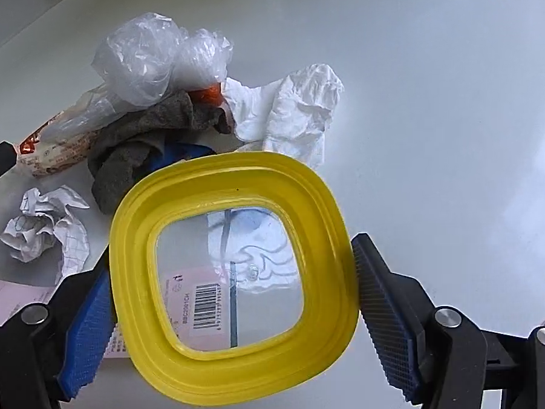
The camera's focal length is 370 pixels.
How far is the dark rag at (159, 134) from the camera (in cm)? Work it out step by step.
Real size ≈ 8.8 cm
Edge pixels: (93, 181), (204, 103)
Size in pixels = √((204 − 93)² + (181 − 103)²) = 136 px
Depth = focal length × real size ÷ size in pixels = 370 × 8.8 ÷ 136 = 23.9 cm
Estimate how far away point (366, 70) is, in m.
0.246
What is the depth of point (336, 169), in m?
0.209
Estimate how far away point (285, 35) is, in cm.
29.7
